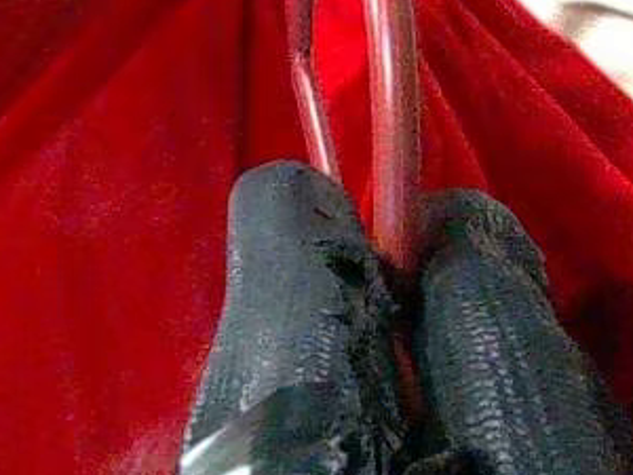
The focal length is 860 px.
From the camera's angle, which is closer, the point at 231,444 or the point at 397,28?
the point at 231,444

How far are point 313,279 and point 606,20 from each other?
1.174 feet

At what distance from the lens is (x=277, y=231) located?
7.6 centimetres

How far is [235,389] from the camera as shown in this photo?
0.204 ft

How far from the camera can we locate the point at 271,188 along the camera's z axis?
0.083 metres

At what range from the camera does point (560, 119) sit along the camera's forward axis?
21.2cm

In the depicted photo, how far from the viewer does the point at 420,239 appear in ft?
0.267

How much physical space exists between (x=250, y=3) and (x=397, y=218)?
135 mm

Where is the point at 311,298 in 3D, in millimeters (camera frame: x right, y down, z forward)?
(0, 5, 68)

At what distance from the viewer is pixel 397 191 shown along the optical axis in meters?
0.080

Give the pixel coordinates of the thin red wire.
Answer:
(374, 3)

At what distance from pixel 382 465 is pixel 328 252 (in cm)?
2.0

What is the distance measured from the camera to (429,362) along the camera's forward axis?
70 millimetres

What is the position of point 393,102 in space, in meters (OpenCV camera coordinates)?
(0.007, -0.013, 0.079)

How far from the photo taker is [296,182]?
3.30 inches

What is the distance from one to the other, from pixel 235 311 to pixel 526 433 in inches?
0.95
